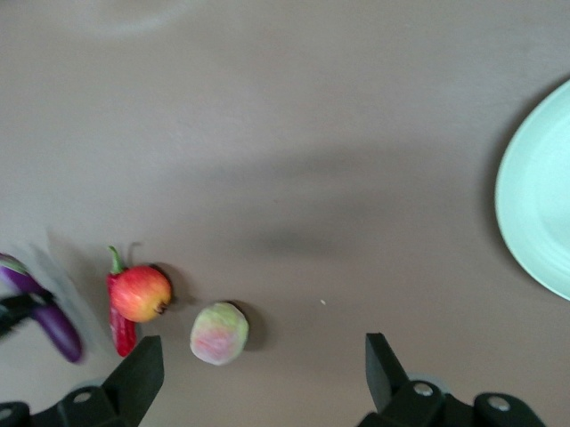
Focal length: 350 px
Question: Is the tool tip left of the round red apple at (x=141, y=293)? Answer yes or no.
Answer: no

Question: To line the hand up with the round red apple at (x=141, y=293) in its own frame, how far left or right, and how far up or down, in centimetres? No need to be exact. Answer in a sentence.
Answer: The alignment correction needed for the round red apple at (x=141, y=293) in the gripper's frame is 19 cm left and 8 cm down.

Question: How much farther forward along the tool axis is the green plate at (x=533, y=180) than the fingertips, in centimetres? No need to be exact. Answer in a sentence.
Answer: The approach-axis offset between the TCP and the green plate at (x=533, y=180) is 16 cm.

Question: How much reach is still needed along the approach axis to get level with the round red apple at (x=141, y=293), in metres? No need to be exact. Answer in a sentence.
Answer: The remaining forward travel before the fingers are even with the round red apple at (x=141, y=293) is 0.30 m.

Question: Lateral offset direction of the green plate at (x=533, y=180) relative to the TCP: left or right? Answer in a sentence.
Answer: To center on the green plate at (x=533, y=180), the arm must translate right.

